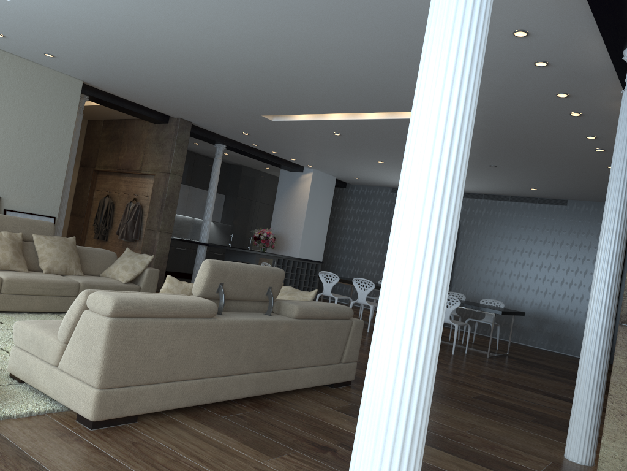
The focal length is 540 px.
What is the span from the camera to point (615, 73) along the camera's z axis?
4522 mm

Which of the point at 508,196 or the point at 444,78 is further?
the point at 508,196

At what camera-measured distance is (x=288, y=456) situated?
9.58 ft

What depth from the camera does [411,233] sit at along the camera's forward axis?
4.51 ft

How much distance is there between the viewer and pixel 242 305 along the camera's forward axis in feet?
13.0

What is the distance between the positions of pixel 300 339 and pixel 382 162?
21.4ft

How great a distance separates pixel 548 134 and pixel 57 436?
6095 millimetres

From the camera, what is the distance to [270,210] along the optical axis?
14759mm

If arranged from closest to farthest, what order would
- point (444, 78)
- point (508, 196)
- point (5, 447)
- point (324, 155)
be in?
point (444, 78)
point (5, 447)
point (324, 155)
point (508, 196)

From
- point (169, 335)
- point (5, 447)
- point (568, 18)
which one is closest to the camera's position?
point (5, 447)

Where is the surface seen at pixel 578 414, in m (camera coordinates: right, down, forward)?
(1.81, 1.22, 3.72)

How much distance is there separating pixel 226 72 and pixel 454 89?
17.5 feet

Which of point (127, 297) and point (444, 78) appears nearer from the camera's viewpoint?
point (444, 78)

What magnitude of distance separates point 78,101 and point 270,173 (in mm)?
7046

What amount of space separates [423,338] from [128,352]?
205 cm

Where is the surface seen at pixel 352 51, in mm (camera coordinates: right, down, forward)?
(366, -1698, 5028)

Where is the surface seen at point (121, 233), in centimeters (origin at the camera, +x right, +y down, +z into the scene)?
(-345, -3, 977)

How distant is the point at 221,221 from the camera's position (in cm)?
1394

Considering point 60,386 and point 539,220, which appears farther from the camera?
point 539,220

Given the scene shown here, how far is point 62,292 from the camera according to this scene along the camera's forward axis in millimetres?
5667

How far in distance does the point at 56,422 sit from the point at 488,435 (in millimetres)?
2910

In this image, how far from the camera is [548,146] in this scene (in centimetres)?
711

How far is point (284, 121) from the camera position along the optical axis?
827 cm
